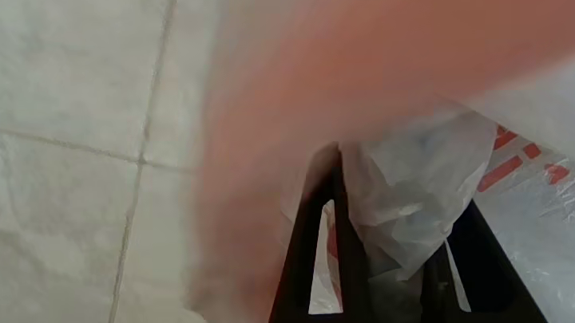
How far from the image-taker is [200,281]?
0.415 m

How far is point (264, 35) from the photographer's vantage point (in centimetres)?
33.2

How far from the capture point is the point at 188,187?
15.13 inches

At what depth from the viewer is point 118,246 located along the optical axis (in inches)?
15.62

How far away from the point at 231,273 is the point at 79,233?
4.57 inches

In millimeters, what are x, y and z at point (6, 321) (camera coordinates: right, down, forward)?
(-215, 123, 412)

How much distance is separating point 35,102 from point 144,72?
73 mm

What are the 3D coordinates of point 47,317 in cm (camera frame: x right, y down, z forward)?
(-18.5, 12.2, 41.4)

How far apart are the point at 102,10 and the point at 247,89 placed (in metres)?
0.101

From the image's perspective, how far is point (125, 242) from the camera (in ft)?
1.300

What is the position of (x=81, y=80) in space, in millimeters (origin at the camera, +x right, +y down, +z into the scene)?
(-133, -52, 350)

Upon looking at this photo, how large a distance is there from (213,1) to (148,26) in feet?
0.147

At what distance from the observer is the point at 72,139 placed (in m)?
0.364

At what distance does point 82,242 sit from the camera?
1.290 ft

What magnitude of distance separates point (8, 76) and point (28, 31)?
0.107 ft

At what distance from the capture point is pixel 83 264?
400 millimetres

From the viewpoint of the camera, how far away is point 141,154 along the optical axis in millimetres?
372

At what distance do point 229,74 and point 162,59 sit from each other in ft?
0.144
